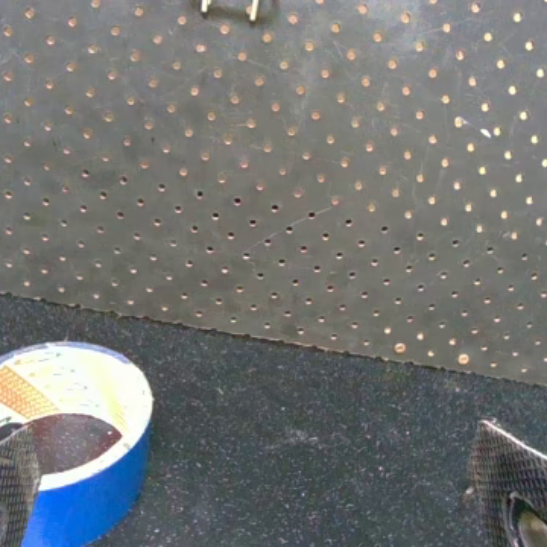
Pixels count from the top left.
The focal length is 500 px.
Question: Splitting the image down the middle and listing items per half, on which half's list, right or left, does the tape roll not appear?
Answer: right

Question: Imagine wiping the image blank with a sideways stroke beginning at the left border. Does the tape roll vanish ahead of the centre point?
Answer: yes

